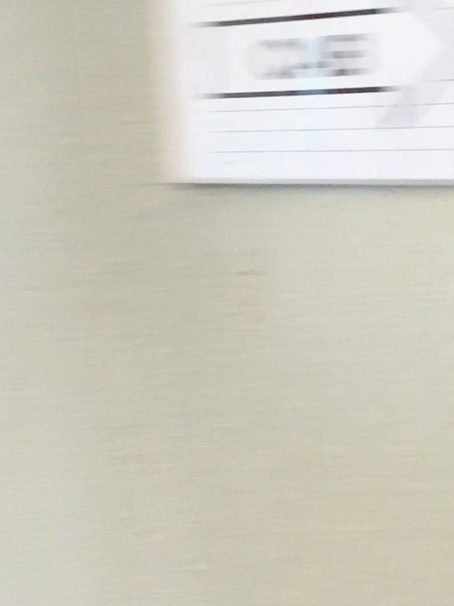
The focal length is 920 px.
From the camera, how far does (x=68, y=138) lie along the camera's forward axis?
681 mm

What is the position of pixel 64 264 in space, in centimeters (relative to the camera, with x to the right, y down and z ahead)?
(-12, -3, 71)

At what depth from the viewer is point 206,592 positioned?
0.71 meters

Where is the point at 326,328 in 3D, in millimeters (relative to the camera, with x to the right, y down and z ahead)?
(67, 17, 613)

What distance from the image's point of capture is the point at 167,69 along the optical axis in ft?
2.04

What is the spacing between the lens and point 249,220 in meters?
0.62

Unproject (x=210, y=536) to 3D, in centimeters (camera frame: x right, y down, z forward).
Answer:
(-1, 18, 70)

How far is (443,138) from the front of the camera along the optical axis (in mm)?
541

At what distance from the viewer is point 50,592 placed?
0.80 m

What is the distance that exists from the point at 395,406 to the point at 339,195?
0.47 feet

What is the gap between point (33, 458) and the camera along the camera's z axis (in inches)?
30.3

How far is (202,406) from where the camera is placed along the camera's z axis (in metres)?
0.67

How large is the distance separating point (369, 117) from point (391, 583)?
1.04 feet

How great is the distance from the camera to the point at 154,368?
690 mm

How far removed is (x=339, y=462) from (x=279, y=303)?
0.38 feet
